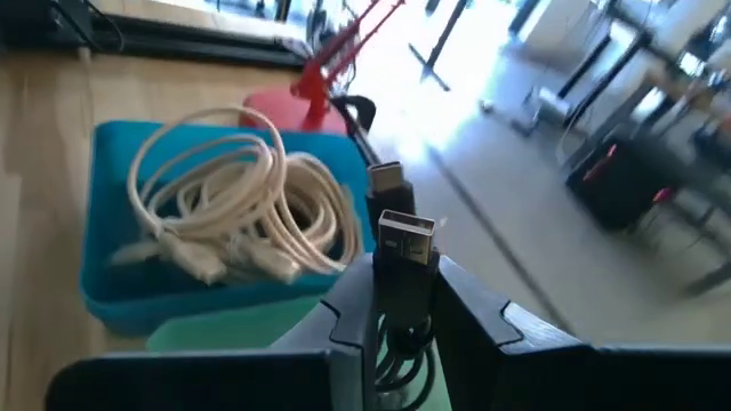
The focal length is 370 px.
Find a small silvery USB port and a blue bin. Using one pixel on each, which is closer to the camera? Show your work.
Small silvery USB port: at (404, 228), depth ≈ 9.1 cm
Blue bin: at (138, 303), depth ≈ 23.3 cm
Compare the depths: 9.1 < 23.3
Closer to the camera: small silvery USB port
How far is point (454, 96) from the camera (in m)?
3.14
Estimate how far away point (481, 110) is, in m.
3.18
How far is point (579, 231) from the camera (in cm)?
242.7
